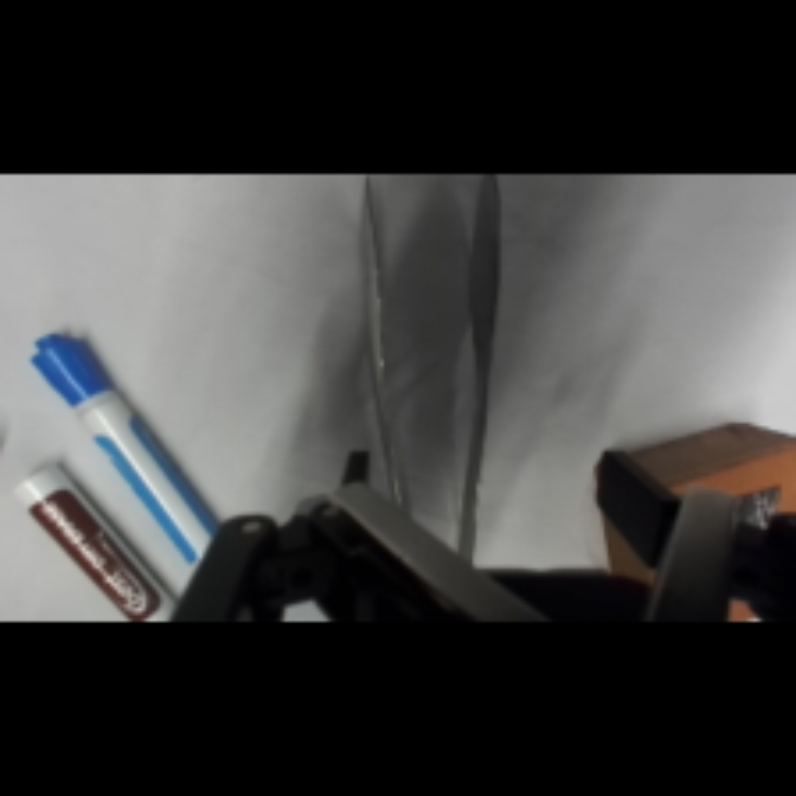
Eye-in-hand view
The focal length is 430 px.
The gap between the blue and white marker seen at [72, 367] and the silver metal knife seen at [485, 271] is 122 mm.
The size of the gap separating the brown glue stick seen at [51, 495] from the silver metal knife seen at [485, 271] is 144 mm.
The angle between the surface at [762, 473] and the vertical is 85 deg.
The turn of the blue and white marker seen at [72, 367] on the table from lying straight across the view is 60 deg.
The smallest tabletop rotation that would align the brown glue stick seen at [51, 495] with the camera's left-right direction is 59 deg.
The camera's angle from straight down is 12 deg.
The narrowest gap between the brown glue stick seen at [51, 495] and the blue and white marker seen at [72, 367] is 20 mm.
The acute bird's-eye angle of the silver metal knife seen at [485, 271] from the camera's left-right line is 89 deg.
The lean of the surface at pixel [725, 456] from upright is 1 deg.
